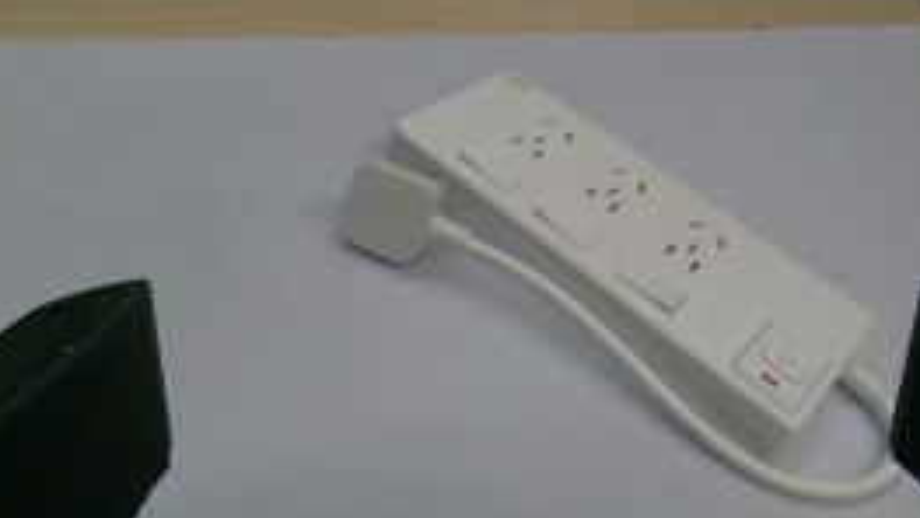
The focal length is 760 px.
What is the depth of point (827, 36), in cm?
54.7
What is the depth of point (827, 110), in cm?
47.7
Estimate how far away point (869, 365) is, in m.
0.335
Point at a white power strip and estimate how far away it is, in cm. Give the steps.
Position in the image: (739, 327)
Opposite edges: (392, 134), (830, 383)
Apparent size = √((830 - 392)² + (383 - 134)²) = 504 px
Physical size ≈ 21.2 cm
Depth = focal length · physical size / apparent size = 760 · 21.2 / 504 = 32.0 cm
